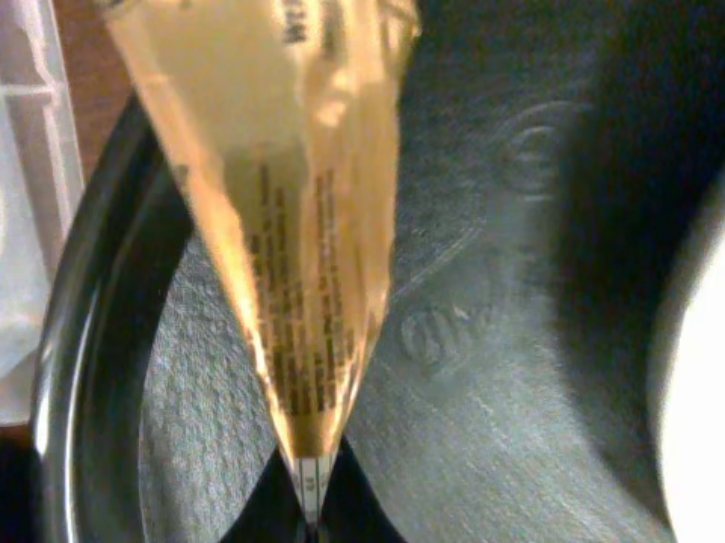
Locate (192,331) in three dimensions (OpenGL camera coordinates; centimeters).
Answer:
(-3.9, -1.4, -10.9)

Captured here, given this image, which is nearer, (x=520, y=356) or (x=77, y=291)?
(x=77, y=291)

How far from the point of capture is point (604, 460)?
12.1 centimetres

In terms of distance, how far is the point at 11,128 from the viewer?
94 millimetres

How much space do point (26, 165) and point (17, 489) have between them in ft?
0.258

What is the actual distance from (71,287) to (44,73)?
4.5 centimetres

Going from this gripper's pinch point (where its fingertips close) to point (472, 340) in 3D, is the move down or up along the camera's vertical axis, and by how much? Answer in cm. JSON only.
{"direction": "up", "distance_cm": 1.9}

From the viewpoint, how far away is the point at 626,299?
0.109m

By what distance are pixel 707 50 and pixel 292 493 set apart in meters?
0.105

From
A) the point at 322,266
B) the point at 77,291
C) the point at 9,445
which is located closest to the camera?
the point at 322,266

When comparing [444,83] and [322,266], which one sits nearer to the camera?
[322,266]

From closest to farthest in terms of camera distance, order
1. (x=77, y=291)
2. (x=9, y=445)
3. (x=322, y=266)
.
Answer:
(x=322, y=266) < (x=77, y=291) < (x=9, y=445)

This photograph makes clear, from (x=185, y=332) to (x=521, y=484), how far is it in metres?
0.090

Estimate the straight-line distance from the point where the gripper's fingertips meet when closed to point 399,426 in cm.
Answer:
3.1

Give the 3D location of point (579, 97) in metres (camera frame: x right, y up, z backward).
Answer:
(0.041, 0.034, -0.098)

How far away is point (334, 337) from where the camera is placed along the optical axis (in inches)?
2.63

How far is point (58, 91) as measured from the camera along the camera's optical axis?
0.095 metres

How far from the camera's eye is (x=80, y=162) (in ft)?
0.324

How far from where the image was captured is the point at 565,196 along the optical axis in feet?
0.340

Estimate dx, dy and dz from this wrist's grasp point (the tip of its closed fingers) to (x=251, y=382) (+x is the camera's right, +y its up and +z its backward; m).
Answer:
(-0.017, 0.008, -0.020)

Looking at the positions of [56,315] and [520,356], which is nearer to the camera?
[56,315]

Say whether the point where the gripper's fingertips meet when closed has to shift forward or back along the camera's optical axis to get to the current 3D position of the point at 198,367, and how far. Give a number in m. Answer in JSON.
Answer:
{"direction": "forward", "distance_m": 0.018}

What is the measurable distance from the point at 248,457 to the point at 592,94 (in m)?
0.111

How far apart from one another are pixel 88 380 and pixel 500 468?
0.098 metres

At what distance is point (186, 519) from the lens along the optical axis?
0.125 meters

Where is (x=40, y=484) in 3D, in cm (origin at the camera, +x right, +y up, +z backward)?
(-7.2, -4.8, -10.2)

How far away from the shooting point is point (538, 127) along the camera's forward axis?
10.0 centimetres
